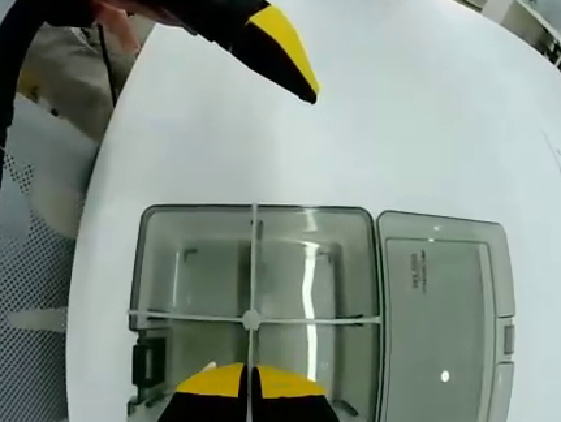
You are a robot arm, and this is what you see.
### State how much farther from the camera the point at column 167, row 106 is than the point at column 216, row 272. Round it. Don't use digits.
Two inches

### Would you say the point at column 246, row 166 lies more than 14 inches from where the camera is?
No

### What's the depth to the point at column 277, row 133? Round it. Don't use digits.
Eight inches

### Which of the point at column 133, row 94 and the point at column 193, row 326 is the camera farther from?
The point at column 133, row 94

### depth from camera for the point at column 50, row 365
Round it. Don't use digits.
Six inches

